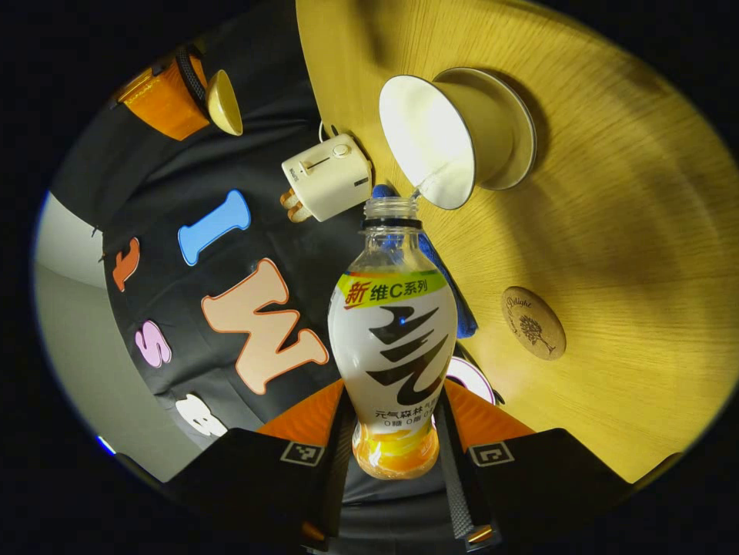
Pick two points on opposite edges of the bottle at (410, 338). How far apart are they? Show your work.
Physical size: about 5.2 cm
Edge pixels: (329, 338), (456, 338)
Apparent size = 456 - 329 = 127 px
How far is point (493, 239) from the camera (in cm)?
19.3
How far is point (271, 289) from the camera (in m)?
0.681
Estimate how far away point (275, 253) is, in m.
0.685
